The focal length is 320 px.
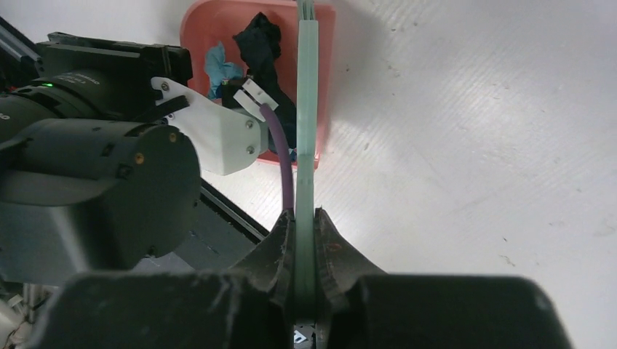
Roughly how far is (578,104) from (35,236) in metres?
0.324

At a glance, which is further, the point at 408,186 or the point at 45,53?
the point at 408,186

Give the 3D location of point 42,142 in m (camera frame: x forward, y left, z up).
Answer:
(0.123, 0.105, 0.014)

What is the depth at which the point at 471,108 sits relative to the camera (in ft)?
0.830

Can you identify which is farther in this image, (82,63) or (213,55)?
(213,55)

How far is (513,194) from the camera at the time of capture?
27.0 centimetres

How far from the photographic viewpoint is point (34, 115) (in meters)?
0.148

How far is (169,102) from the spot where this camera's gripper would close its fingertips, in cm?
12.2

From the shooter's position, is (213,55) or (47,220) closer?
(47,220)

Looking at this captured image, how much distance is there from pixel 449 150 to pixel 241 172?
222mm

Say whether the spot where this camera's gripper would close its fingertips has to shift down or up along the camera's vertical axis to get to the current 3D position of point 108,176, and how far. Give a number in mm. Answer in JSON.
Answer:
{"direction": "up", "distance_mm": 18}

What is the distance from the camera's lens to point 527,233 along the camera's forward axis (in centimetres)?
28.1

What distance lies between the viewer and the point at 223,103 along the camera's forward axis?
209mm

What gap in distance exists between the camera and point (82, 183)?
0.109m

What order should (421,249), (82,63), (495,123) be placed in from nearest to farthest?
(82,63)
(495,123)
(421,249)

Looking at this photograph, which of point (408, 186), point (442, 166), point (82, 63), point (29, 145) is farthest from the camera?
point (408, 186)

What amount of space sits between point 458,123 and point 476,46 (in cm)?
6.0

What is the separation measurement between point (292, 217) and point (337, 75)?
0.190 m

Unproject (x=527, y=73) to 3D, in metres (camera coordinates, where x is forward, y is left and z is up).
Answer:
(0.229, -0.161, 0.076)

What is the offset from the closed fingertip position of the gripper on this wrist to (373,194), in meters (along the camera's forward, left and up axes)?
(0.169, -0.067, 0.000)

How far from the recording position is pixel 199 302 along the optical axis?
0.106 feet

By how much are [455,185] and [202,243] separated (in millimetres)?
343

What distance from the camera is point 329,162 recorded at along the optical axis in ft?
1.050

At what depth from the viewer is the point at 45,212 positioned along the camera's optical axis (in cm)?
10.3

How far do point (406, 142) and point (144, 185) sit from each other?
224 mm

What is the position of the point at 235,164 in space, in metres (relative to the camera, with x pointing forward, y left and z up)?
(0.222, 0.052, 0.009)

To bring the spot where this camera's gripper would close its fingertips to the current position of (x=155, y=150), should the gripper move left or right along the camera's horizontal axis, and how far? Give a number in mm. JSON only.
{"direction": "left", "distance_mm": 61}
